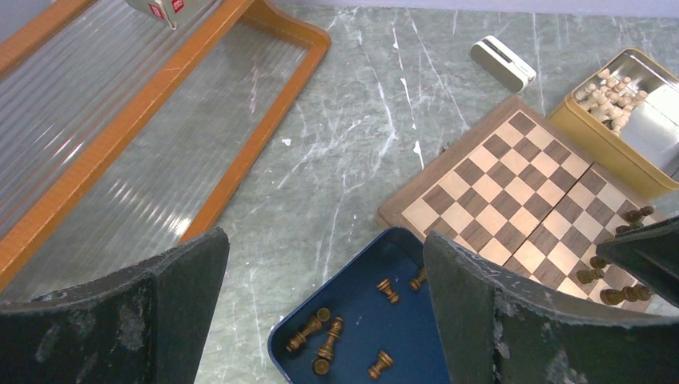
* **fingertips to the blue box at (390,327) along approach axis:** 4 centimeters
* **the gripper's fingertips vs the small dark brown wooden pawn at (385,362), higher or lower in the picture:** higher
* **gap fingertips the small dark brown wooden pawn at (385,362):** 26 centimeters
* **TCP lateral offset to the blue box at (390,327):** 6 centimeters to the right
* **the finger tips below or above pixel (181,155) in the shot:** below
